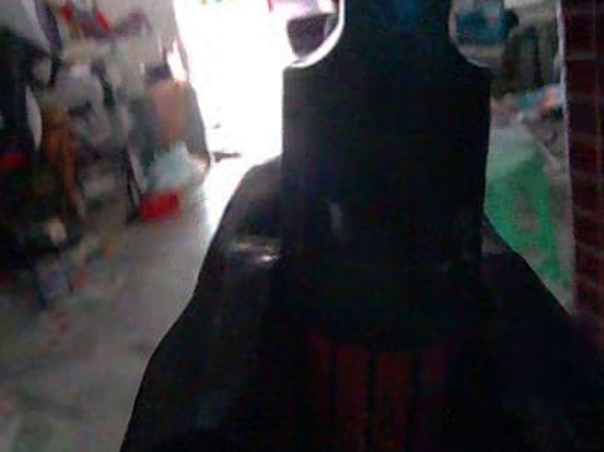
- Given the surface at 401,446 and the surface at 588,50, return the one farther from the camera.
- I think the surface at 588,50.
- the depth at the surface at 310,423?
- About 0.071 metres.
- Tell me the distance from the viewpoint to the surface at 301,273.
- I'd estimate 0.066 metres.
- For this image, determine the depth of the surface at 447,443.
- Around 0.069 metres.
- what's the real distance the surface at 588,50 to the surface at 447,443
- Straight line: 0.722 metres.
